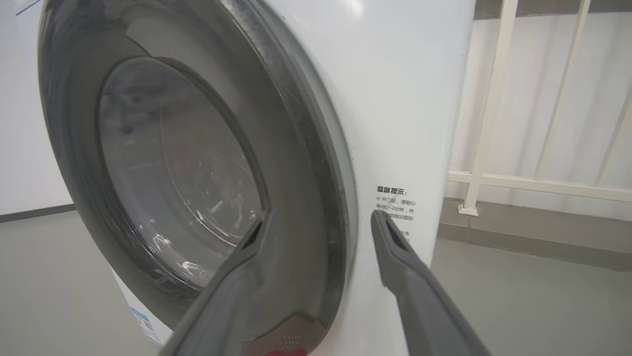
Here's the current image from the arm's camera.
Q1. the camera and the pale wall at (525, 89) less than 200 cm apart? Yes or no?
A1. Yes

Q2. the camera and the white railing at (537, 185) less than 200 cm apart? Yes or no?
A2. Yes

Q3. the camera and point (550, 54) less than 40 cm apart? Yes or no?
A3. No

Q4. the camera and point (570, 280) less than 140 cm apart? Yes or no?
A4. Yes

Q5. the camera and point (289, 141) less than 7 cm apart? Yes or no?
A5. No

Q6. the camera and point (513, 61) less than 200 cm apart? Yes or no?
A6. Yes

